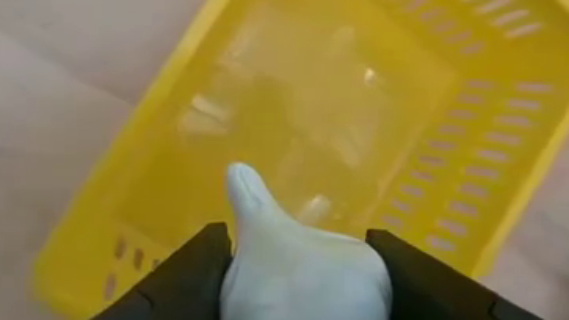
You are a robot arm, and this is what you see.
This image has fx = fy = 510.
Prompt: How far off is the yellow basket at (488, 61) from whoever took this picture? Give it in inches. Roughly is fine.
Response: Around 8in.

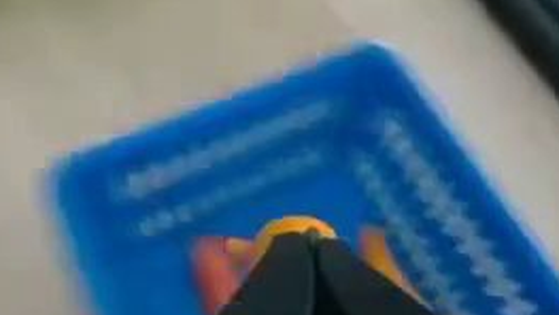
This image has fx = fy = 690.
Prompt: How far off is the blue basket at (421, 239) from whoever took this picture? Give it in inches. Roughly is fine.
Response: Around 9in.

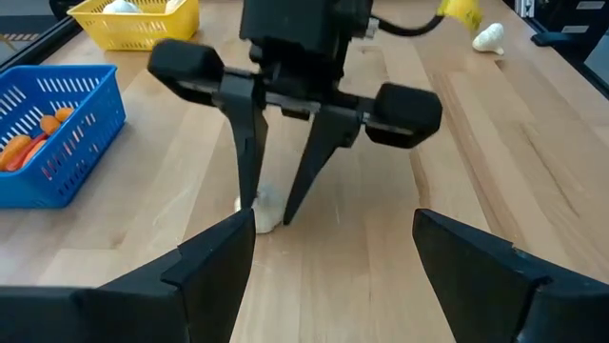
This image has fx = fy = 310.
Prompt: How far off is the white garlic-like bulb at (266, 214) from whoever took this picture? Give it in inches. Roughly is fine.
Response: Around 9in.

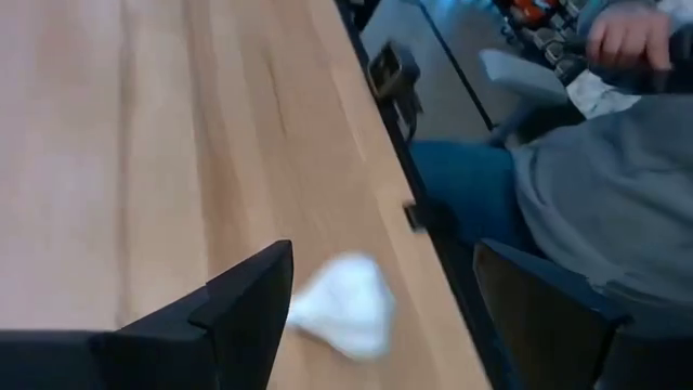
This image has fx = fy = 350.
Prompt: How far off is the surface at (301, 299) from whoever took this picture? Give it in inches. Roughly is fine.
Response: Around 8in.

